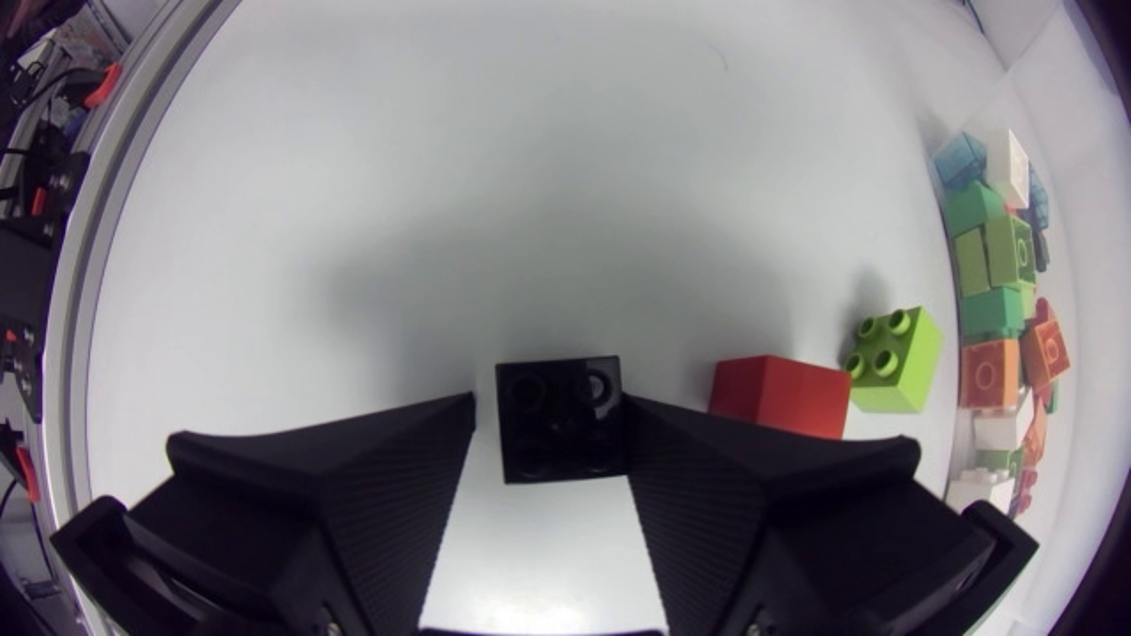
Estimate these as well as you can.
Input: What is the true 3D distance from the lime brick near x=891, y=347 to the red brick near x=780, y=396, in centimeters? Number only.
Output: 5.8
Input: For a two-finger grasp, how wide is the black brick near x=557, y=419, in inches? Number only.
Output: 1.4
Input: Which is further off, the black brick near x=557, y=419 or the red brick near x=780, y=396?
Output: black brick
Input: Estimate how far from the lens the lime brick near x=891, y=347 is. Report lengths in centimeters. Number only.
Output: 9.7
